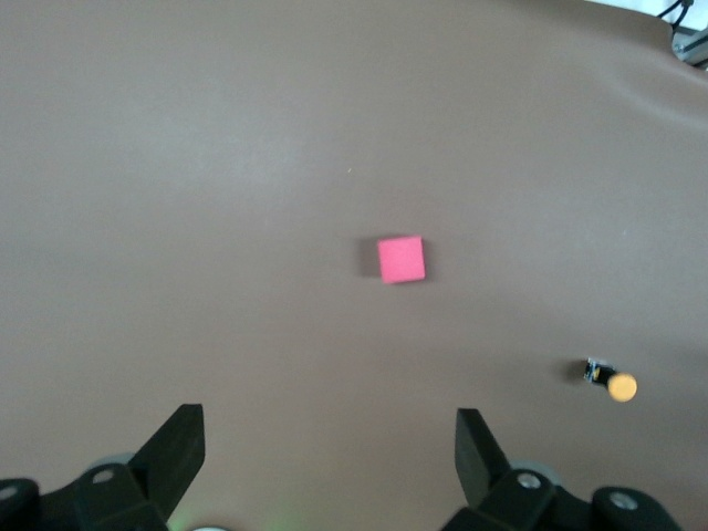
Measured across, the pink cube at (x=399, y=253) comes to 0.061 m.
